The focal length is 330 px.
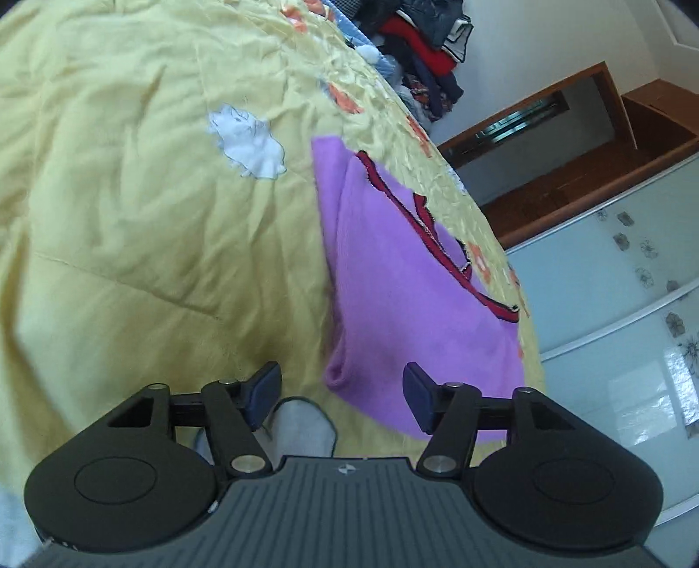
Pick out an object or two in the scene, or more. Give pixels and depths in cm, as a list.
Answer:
- rumpled yellow bedspread (131, 219): 11.9 cm

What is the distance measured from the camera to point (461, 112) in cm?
217.4

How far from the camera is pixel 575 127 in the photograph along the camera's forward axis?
2.383m

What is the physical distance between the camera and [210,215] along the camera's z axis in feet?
0.516

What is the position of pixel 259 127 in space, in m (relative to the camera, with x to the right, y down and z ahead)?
(-0.064, -0.125, 0.217)

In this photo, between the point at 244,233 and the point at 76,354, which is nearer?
the point at 76,354

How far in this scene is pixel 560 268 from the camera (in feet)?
4.443

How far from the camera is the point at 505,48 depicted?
1691 mm

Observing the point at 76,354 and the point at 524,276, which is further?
the point at 524,276

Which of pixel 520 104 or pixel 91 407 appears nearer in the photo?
pixel 91 407

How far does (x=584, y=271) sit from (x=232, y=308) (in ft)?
5.278

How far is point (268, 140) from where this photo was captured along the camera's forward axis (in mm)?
220

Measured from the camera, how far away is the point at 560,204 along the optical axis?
2.119m

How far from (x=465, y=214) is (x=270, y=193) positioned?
2.074ft

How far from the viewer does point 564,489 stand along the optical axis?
1.66 inches

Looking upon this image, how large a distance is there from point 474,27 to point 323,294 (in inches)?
101.15

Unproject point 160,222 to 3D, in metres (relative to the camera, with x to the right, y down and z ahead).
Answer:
(-0.086, -0.033, 0.131)

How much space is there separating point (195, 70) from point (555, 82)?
2872 mm
